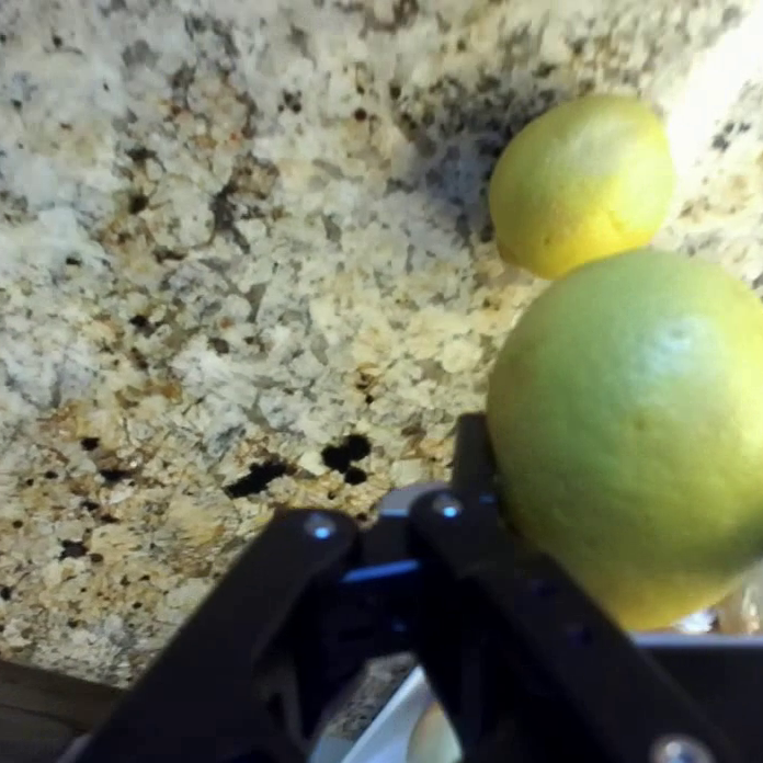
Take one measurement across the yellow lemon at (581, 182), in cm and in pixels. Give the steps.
Physical span ≈ 6.4 cm
Edges: (491, 216), (669, 150)
Span in the image = sqrt((669 - 491)^2 + (216 - 150)^2) = 190 px
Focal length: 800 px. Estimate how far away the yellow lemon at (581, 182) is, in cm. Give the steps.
Depth = focal length * physical span / span in the image = 800 * 6.4 / 190 = 26.9 cm
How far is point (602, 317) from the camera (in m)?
0.128
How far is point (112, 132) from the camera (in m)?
0.271
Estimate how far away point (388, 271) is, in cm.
32.3
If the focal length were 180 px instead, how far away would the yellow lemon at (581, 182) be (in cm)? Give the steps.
Depth = focal length * physical span / span in the image = 180 * 6.4 / 190 = 6.1 cm
